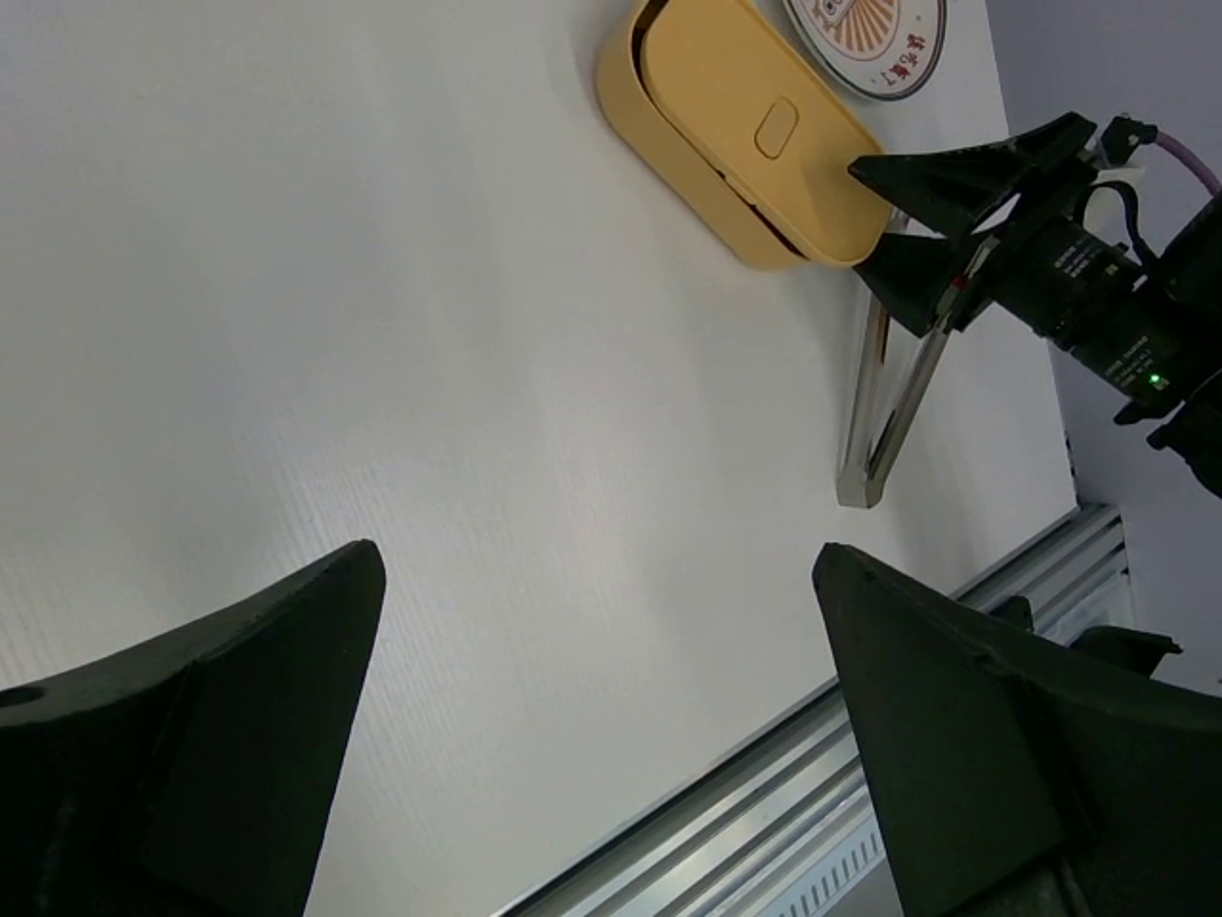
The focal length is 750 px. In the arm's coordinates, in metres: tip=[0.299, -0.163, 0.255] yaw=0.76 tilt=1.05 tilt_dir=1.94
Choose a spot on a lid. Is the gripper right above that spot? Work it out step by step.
Lid: at (736, 90)
Spot straight below the gripper: (327, 531)
Error right in the image ≈ 0.206 m
Error up in the image ≈ 0.258 m
Image right, in the arm's axes = (cos(yaw), sin(yaw)) = (cos(0.76), sin(0.76)) = (0.725, 0.689)
Image up, in the arm's axes = (-sin(yaw), cos(yaw)) = (-0.689, 0.725)
Move = error right × image right + error up × image up = 0.206 × (0.725, 0.689) + 0.258 × (-0.689, 0.725) = (-0.028, 0.329) m
New position = tip + move = (0.299, -0.163) + (-0.028, 0.329) = (0.271, 0.166) m
Distance to move = √((-0.028)² + 0.329²) = 0.330 m
Lined up (within 0.02 m)? 0.330 ≥ 0.02, so no
